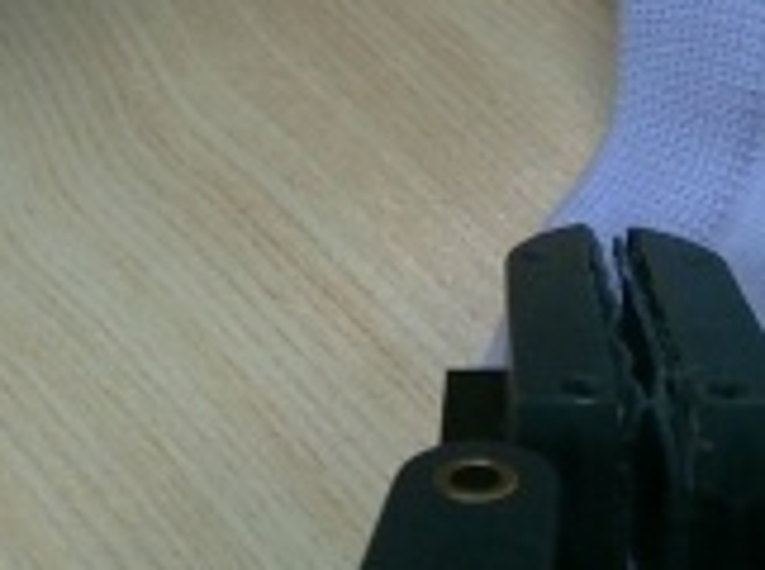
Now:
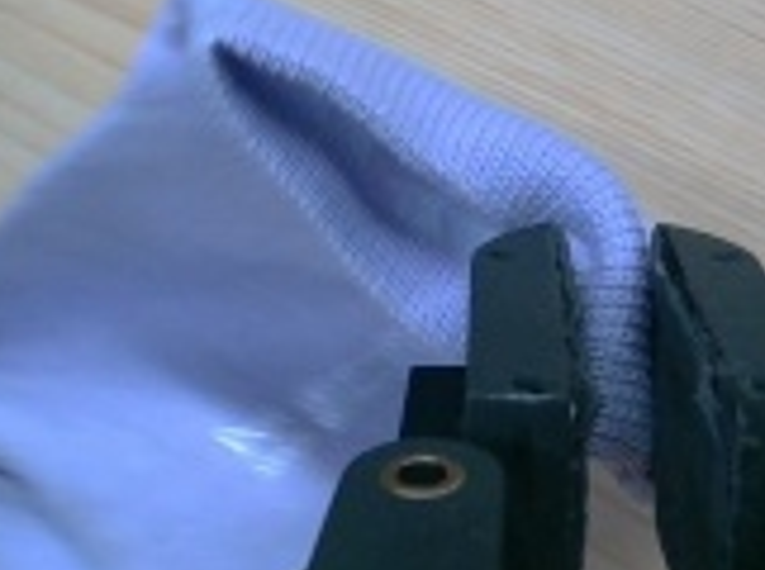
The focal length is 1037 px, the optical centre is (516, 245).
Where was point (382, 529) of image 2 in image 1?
on the gripper
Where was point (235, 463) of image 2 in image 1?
out of view
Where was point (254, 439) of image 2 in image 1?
out of view
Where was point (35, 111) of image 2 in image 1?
out of view
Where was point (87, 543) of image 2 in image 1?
out of view
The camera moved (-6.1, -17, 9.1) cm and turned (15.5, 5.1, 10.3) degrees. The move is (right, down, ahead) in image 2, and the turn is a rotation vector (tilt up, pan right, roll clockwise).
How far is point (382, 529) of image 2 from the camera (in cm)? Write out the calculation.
Match in image 1: it moves with the camera, so can't triangulate
Depth: about 6.3 cm
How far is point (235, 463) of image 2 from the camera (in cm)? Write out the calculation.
Match in image 1: out of view, so can't triangulate
Depth: about 16.1 cm
